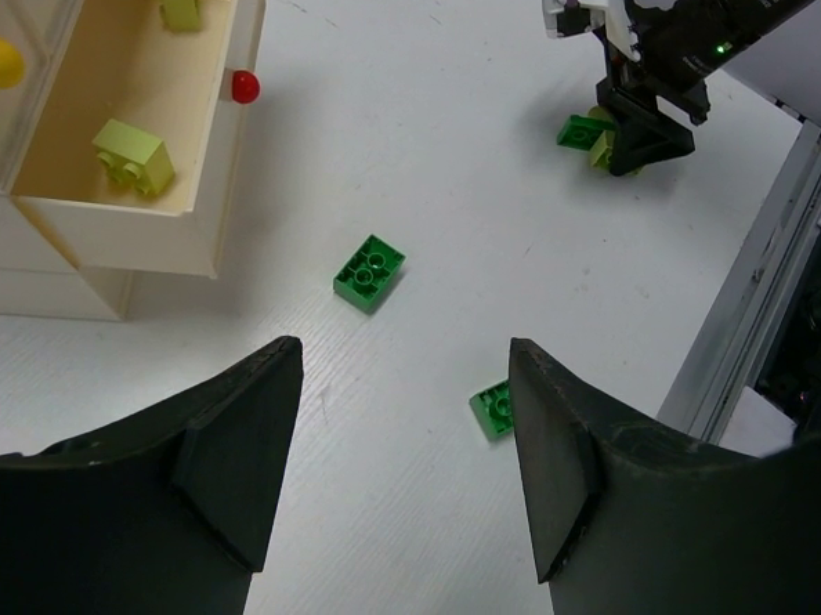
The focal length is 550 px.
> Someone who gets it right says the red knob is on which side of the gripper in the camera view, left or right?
left
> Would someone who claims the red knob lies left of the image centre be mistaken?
no
